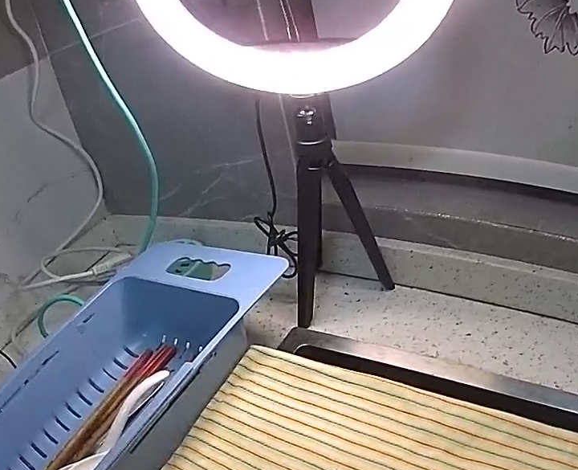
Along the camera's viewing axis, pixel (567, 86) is 38.2cm out.
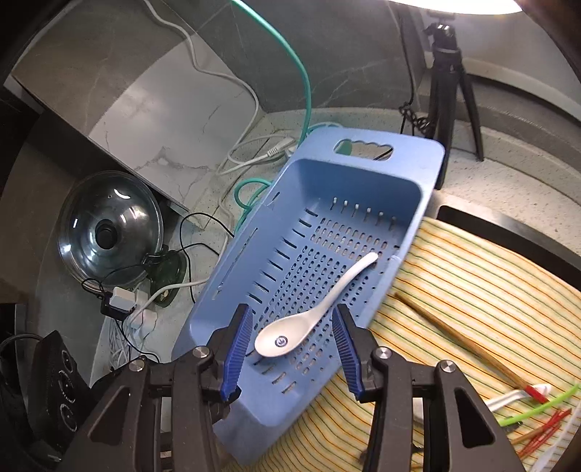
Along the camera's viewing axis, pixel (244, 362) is 25.0cm out.
